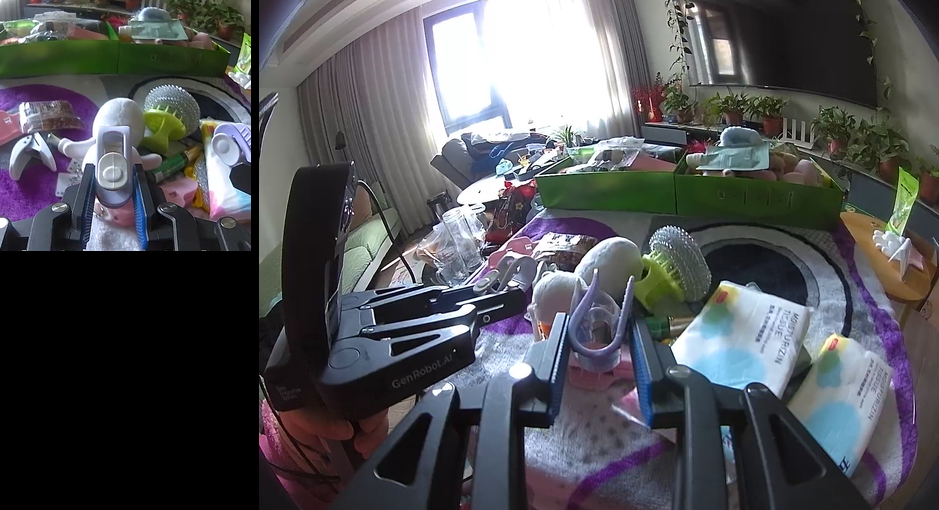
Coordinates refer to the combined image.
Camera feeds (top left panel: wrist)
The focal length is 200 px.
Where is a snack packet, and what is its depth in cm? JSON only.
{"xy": [51, 114], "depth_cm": 25.4}
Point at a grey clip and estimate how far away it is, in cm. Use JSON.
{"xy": [32, 152], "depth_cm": 21.4}
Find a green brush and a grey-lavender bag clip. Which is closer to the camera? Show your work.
Green brush: pixel (161, 123), depth ≈ 22.5 cm
Grey-lavender bag clip: pixel (113, 156), depth ≈ 10.5 cm
Comparison: 10.5 < 22.5
Answer: grey-lavender bag clip
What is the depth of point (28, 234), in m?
0.063
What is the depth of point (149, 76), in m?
0.397
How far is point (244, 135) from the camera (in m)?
0.112
